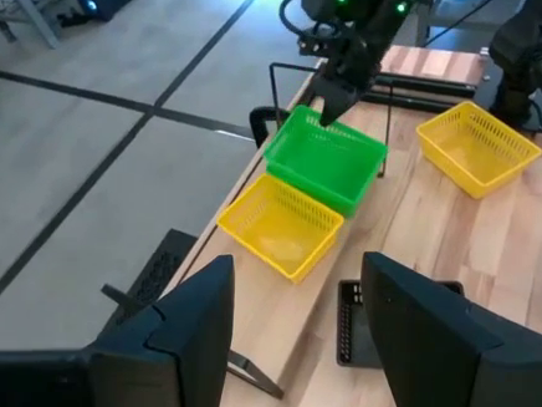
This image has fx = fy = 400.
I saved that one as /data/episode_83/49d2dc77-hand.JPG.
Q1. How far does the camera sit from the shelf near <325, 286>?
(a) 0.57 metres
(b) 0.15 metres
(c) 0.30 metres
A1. (a)

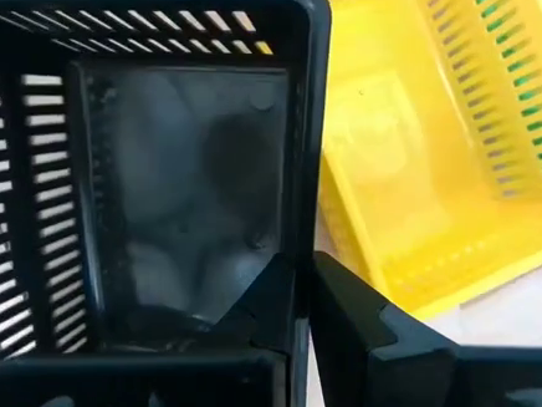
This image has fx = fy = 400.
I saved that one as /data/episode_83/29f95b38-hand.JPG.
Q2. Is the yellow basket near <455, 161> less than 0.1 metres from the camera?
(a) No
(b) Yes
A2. (a)

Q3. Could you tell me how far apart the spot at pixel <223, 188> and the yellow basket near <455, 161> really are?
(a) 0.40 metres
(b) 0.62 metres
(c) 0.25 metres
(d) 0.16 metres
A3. (d)

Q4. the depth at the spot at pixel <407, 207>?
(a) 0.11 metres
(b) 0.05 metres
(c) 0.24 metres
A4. (c)

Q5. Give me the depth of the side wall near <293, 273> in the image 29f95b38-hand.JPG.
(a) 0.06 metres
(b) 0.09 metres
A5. (b)

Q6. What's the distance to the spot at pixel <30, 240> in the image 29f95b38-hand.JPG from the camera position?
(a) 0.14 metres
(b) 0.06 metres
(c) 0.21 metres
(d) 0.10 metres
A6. (a)

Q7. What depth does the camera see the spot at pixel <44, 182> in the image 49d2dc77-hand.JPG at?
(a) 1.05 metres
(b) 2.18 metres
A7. (b)

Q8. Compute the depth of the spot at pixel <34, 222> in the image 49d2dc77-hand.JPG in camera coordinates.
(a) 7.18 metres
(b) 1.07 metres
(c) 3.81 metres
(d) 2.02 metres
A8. (d)

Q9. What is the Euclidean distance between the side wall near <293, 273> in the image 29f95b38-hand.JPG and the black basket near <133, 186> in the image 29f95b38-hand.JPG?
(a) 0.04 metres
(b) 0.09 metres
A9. (b)

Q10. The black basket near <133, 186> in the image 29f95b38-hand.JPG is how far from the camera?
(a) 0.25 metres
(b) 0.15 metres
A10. (b)

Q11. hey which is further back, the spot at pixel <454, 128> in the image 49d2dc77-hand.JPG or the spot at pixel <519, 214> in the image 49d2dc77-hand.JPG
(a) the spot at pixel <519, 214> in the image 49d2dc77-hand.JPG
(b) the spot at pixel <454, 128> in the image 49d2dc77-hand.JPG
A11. (b)

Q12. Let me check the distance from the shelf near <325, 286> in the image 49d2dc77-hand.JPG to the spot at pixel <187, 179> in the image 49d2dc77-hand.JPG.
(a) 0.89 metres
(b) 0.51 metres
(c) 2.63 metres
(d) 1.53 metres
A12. (d)

